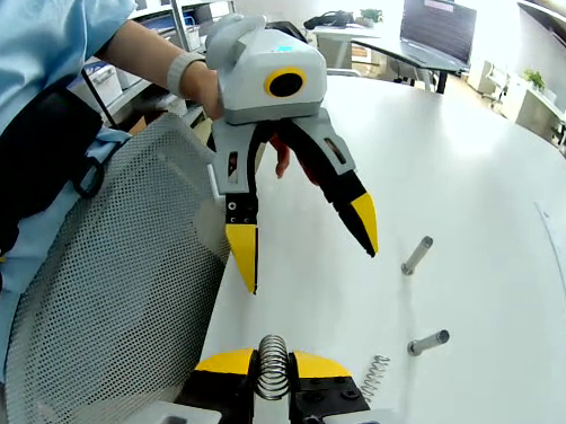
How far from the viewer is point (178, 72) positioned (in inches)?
7.69

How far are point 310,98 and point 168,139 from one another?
172 mm

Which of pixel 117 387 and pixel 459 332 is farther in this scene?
pixel 459 332

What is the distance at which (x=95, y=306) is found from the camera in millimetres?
154

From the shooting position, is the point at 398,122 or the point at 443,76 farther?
the point at 443,76

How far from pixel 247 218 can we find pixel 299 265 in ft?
0.367

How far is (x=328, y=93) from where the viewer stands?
54.1 centimetres

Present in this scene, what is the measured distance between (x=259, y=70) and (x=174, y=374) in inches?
11.31

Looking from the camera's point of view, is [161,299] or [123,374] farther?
[161,299]

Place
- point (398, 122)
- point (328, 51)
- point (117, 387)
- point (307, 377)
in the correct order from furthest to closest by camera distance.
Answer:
point (328, 51), point (398, 122), point (117, 387), point (307, 377)

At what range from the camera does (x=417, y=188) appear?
0.316 metres

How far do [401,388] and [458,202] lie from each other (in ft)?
0.901

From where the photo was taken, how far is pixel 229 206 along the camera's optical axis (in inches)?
6.42

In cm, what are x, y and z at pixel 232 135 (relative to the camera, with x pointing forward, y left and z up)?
(17.3, 3.7, 5.8)

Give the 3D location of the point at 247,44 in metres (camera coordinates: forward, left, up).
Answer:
(0.125, 0.020, 0.108)

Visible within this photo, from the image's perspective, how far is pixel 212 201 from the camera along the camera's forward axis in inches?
12.21

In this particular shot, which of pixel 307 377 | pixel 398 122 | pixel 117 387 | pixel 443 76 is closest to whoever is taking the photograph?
pixel 307 377

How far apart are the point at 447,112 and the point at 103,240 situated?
2.446 feet

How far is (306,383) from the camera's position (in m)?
0.072

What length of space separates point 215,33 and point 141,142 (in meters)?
0.151

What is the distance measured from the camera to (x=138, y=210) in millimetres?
214

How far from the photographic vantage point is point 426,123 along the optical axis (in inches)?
17.42

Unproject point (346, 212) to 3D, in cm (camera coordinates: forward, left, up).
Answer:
(18.7, -5.1, 0.0)
